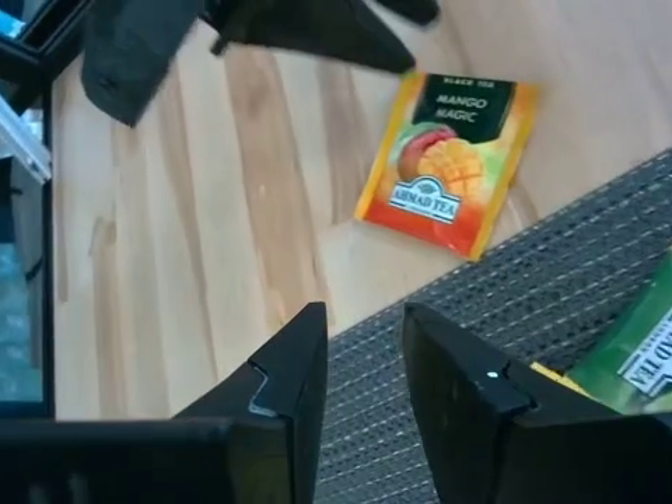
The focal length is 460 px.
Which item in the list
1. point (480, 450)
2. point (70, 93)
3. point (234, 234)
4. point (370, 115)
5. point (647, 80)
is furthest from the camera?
point (70, 93)

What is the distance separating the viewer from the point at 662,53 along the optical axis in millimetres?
164

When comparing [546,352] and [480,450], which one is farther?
[546,352]

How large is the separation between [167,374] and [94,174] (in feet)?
0.646

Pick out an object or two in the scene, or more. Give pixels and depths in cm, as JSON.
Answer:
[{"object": "orange mango tea sachet", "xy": [444, 160], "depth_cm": 20.1}, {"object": "green sachet", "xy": [667, 343], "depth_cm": 14.5}]

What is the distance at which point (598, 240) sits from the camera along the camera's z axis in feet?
0.545

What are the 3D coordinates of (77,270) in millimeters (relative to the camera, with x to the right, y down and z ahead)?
(-213, 16, 369)

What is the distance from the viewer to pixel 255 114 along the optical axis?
280 mm

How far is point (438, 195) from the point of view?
0.654 ft

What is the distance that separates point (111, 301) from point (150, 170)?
0.335 feet

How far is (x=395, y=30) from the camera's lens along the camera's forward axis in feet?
0.756

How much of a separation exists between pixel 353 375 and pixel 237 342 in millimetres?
78

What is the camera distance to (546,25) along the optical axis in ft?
0.620

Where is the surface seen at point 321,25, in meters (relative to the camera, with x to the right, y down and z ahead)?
(-0.005, -0.084, 0.167)

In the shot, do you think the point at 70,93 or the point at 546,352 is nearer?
the point at 546,352

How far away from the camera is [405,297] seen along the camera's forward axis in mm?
205

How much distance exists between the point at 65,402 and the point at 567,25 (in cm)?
40.5

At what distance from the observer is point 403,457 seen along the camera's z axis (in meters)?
0.193
